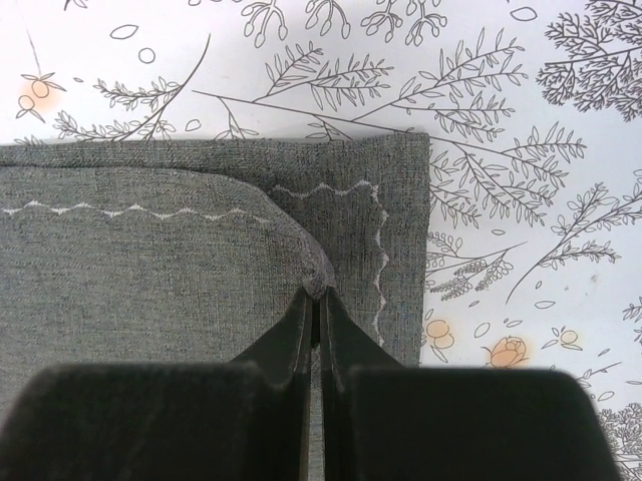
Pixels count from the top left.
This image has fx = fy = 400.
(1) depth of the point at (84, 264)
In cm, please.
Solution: 18.3 centimeters
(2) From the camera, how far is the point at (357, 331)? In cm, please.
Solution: 9.8 centimeters
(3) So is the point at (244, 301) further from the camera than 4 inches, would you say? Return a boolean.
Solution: true
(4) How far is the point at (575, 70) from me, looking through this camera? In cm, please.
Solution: 14.8 centimeters
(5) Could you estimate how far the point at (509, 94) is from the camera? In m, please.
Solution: 0.152 meters
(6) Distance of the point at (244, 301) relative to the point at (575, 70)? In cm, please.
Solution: 16.7 centimeters
